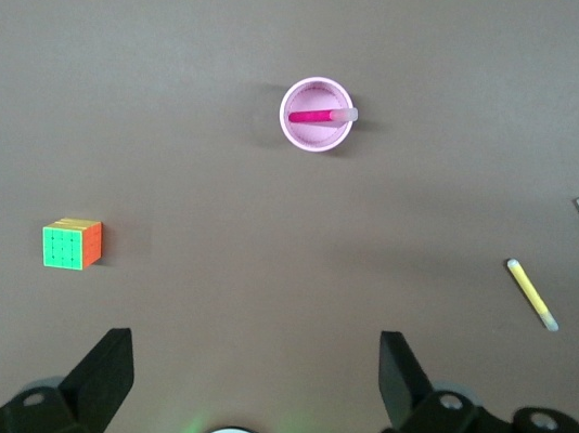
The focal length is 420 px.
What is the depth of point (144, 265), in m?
0.672
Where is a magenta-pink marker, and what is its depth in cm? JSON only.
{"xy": [319, 116], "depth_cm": 55.0}
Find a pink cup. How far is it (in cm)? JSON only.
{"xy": [312, 94], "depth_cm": 59.3}
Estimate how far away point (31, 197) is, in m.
0.663
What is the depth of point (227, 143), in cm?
62.8
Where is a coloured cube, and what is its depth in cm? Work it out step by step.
Position in the image: (71, 238)
Endpoints: (72, 219), (72, 269)
Size in pixels = 269 − 219 = 50 px
Real size ≈ 7.6 cm
Depth = focal length × real size / size in pixels = 420 × 7.6 / 50 = 63.8 cm
